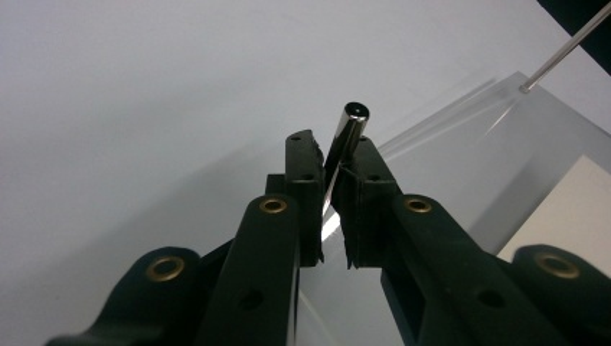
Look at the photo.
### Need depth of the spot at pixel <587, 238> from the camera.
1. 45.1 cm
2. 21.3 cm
2

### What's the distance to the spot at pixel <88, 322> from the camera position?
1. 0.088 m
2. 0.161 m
1

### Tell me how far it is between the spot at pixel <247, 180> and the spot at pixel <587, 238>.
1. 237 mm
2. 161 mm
1

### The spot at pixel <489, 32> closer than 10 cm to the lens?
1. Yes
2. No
2

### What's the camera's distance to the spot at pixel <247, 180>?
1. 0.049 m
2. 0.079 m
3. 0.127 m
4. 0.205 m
3

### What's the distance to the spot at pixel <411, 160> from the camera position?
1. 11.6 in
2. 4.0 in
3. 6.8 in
3

